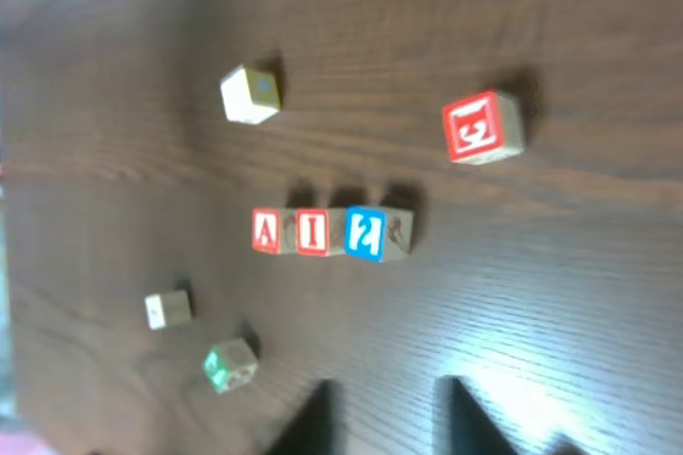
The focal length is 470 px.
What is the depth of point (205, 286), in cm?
44.2
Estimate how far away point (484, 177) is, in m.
0.265
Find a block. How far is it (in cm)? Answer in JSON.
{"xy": [482, 119], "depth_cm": 23.0}
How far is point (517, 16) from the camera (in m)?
0.246
